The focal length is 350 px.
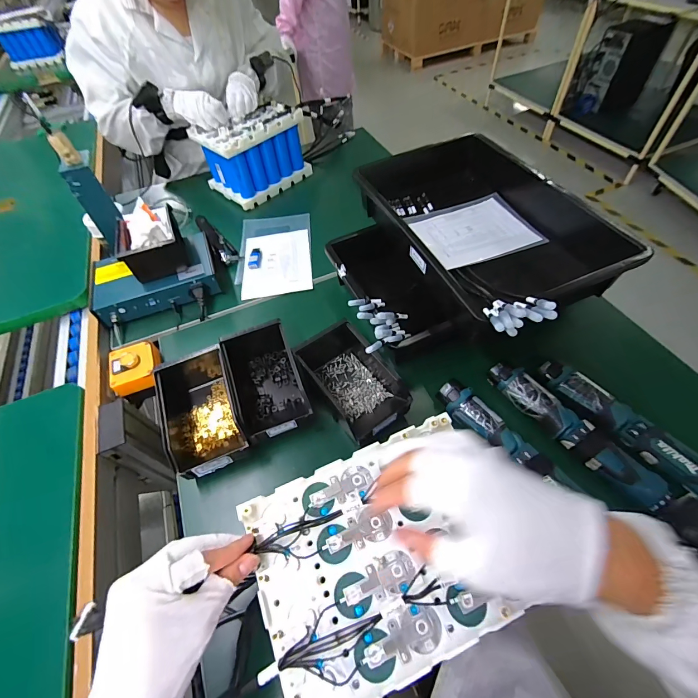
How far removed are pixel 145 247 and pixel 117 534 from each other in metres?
0.470

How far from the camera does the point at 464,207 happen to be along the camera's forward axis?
0.723 meters

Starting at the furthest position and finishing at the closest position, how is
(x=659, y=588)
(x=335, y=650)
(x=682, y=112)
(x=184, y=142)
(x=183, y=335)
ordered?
(x=682, y=112) > (x=184, y=142) > (x=183, y=335) > (x=335, y=650) > (x=659, y=588)

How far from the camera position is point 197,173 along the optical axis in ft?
3.351

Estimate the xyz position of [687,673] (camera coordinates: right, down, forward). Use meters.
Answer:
(0.185, 0.177, 0.191)

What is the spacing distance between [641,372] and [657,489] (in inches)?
9.03

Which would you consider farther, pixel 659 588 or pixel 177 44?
pixel 177 44

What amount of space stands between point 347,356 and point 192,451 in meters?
0.286

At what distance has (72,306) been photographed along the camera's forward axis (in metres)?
0.710

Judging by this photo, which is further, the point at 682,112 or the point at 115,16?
the point at 682,112

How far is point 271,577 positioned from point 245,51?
1.175 meters

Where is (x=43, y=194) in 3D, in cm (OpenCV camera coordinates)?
(-141.6, -71.5, 162.0)

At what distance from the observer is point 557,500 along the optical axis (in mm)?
231

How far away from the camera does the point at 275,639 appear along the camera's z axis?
0.931 feet

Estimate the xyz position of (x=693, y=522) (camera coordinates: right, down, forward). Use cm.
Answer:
(23.9, 12.0, 24.2)

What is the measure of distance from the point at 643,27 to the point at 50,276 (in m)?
3.256

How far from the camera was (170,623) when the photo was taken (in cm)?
24.6

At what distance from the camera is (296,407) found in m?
0.563

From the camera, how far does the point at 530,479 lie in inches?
9.73

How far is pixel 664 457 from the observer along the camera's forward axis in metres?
0.451

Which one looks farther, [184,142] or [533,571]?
[184,142]

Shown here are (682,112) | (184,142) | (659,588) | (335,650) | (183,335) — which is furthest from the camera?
(682,112)

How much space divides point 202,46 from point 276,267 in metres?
0.592
